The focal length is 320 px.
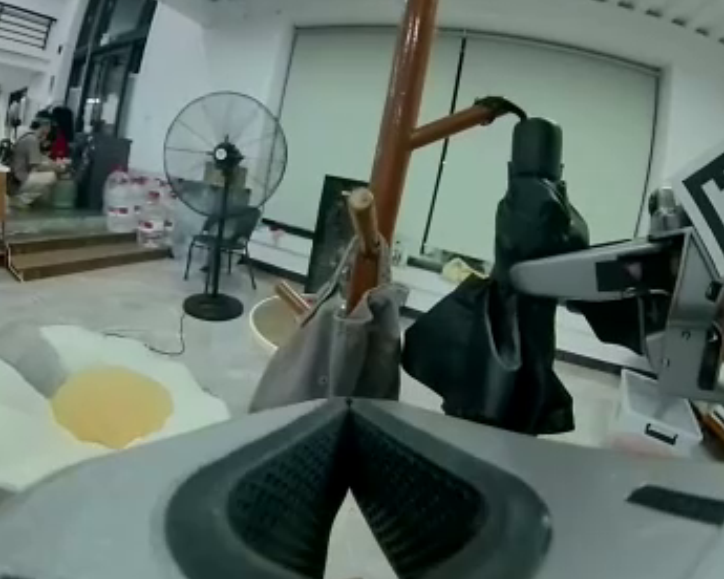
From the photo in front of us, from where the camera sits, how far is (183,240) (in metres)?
2.800

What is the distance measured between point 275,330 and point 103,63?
265.01 inches

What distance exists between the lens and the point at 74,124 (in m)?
4.348

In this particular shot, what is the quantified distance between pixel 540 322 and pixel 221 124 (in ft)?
6.745

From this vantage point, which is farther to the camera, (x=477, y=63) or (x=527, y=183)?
(x=477, y=63)

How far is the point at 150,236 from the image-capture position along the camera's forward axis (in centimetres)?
271.7

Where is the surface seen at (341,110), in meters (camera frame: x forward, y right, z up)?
(2.776, -0.196, 1.754)

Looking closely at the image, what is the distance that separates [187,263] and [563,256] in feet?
9.177

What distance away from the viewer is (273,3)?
7.932 feet

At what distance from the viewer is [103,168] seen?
275.2 cm

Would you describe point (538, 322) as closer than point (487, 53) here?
Yes

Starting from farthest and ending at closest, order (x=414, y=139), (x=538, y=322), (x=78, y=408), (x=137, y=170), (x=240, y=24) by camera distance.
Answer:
(x=137, y=170) > (x=240, y=24) > (x=78, y=408) > (x=414, y=139) > (x=538, y=322)

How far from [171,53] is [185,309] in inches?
141.20

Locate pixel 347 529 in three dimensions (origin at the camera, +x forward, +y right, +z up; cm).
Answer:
(95.5, -4.1, -81.2)

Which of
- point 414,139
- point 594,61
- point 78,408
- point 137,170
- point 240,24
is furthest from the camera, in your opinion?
point 137,170

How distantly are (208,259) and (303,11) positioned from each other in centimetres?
262.8

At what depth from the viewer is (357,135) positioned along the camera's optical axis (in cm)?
279.6

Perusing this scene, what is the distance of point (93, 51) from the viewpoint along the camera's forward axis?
152.07 inches

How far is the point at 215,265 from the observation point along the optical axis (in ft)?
6.684

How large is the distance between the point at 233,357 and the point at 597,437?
210.6cm

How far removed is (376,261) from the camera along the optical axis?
277 mm

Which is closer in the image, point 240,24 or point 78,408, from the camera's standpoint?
point 78,408

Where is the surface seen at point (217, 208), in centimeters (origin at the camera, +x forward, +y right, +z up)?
(195.3, -97.7, 52.9)
